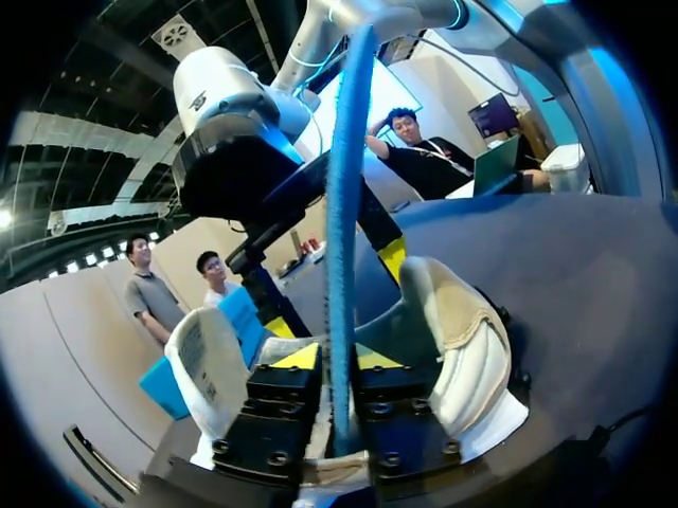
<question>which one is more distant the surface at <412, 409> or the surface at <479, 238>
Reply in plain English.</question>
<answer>Checking the surface at <412, 409> against the surface at <479, 238>, the farther from the camera turns out to be the surface at <479, 238>.</answer>
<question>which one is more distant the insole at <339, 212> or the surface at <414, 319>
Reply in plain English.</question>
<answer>Checking the insole at <339, 212> against the surface at <414, 319>, the farther from the camera turns out to be the surface at <414, 319>.</answer>
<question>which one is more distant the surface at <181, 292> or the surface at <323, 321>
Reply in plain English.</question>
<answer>Checking the surface at <181, 292> against the surface at <323, 321>, the farther from the camera turns out to be the surface at <181, 292>.</answer>
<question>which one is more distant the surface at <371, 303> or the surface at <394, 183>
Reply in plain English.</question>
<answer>Checking the surface at <371, 303> against the surface at <394, 183>, the farther from the camera turns out to be the surface at <394, 183>.</answer>
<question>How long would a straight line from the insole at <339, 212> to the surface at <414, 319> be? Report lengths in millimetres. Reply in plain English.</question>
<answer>The distance of the insole at <339, 212> from the surface at <414, 319> is about 83 millimeters.</answer>
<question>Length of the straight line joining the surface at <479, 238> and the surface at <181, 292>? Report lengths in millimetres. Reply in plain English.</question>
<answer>As the crow flies, the surface at <479, 238> to the surface at <181, 292> is 2605 millimeters.</answer>
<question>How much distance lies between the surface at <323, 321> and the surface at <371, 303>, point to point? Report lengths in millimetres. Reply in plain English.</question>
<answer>In the real scene, the surface at <323, 321> and the surface at <371, 303> are separated by 113 millimeters, point to point.</answer>
